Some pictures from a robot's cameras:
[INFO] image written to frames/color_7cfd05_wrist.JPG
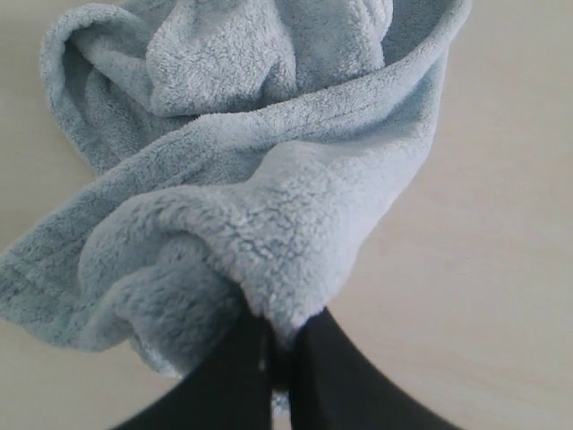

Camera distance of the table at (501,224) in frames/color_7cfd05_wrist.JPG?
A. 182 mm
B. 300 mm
B
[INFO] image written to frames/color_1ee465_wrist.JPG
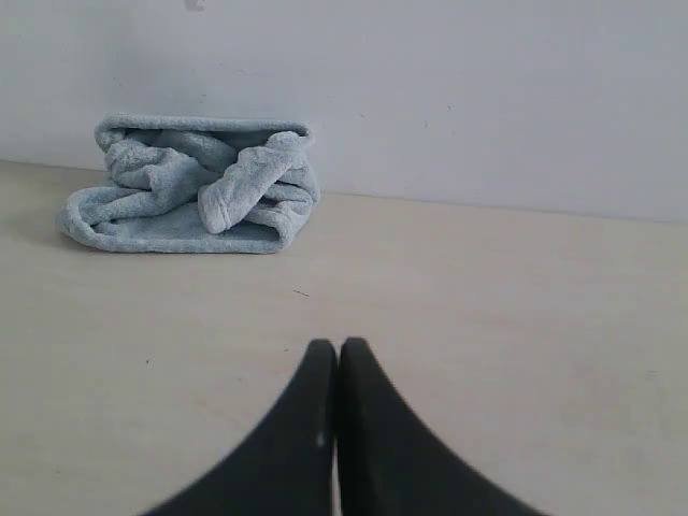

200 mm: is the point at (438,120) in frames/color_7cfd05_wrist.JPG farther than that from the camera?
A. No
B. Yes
B
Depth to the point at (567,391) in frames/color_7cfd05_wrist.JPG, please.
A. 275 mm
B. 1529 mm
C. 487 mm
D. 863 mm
A
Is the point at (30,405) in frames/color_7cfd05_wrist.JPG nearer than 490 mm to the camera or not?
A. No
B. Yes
B
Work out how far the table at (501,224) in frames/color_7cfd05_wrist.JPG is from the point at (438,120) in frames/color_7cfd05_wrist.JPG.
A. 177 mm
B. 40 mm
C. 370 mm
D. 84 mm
D
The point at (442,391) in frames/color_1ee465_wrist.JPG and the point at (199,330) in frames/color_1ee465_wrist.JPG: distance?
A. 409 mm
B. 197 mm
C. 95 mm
B
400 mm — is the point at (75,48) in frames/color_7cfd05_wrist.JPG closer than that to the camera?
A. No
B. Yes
B
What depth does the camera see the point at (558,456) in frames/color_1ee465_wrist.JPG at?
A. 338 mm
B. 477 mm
A
